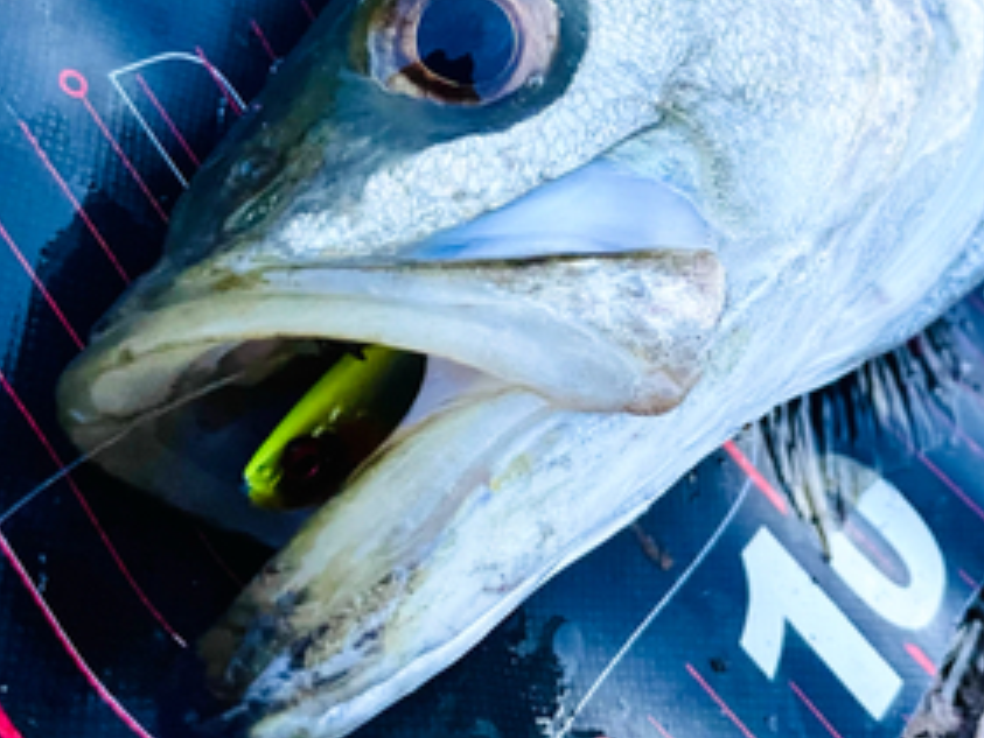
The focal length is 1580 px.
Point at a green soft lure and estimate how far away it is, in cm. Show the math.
Position in the image: (334, 428)
Opposite edges: (257, 505), (418, 355)
Apparent size = √((418 − 257)² + (505 − 355)²) = 220 px
Actual size ≈ 3.0 cm
Distance from the camera = focal length × actual size ÷ apparent size = 1580 × 3.0 ÷ 220 = 21.5 cm
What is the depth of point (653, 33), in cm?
22.2
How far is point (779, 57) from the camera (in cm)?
23.1
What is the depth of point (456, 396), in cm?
20.0
